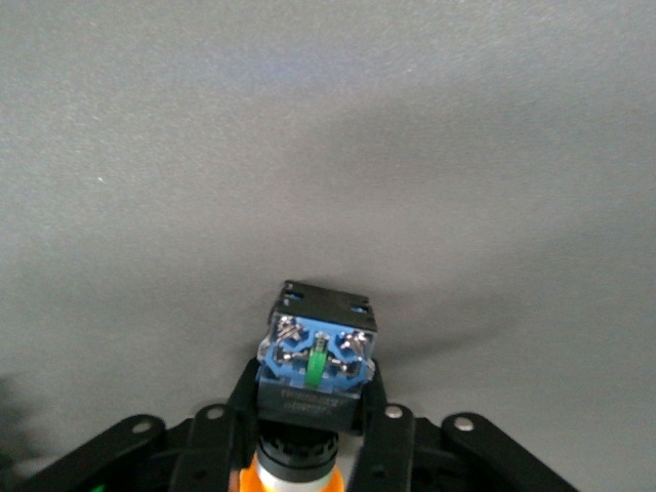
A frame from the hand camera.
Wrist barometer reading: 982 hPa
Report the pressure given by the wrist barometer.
982 hPa
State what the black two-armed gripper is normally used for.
It is normally used for grasping and holding objects.
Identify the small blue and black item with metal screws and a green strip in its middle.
It looks like an electrical contact block for a switch or push button.
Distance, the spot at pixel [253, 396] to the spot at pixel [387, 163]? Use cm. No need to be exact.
roughly 9 centimeters
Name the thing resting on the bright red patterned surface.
The surface is plain grey, not red patterned.
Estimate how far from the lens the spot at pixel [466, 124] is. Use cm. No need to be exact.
roughly 13 centimeters
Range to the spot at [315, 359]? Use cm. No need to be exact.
roughly 13 centimeters
